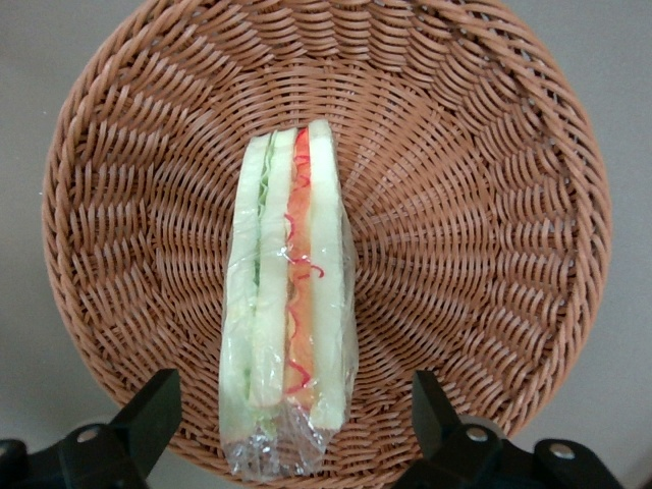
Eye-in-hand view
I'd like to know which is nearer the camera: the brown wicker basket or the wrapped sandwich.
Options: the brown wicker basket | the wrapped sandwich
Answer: the wrapped sandwich
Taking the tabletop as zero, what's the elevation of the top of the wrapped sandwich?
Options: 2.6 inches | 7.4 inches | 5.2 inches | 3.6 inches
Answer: 5.2 inches
